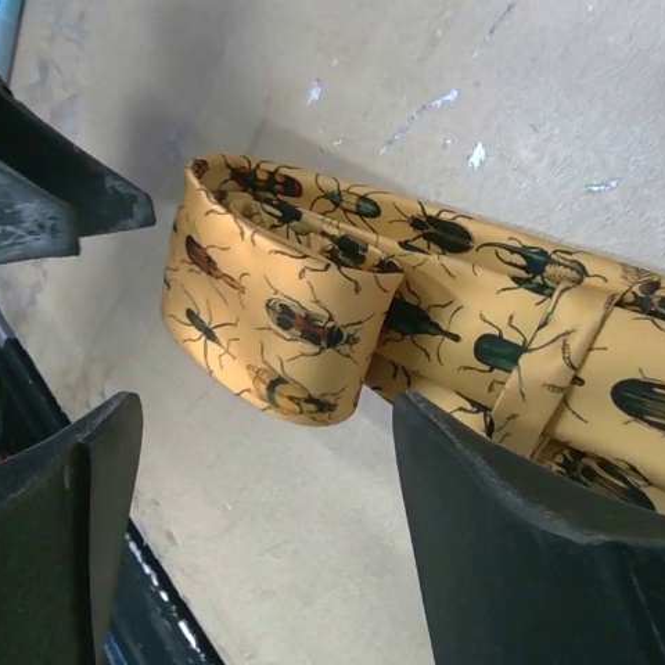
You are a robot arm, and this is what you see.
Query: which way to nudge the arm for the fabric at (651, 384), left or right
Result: right
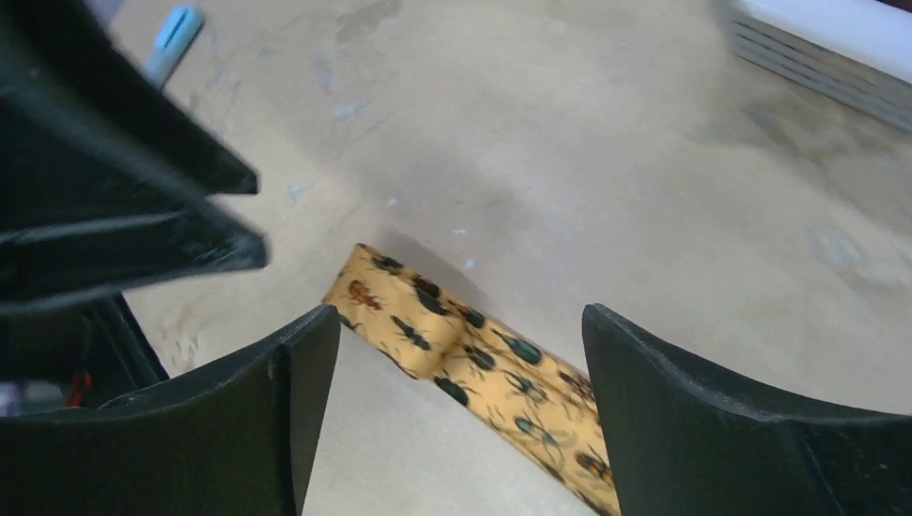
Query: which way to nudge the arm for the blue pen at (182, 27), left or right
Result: left
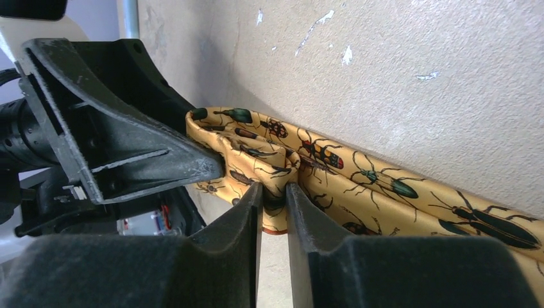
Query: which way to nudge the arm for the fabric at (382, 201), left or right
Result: right
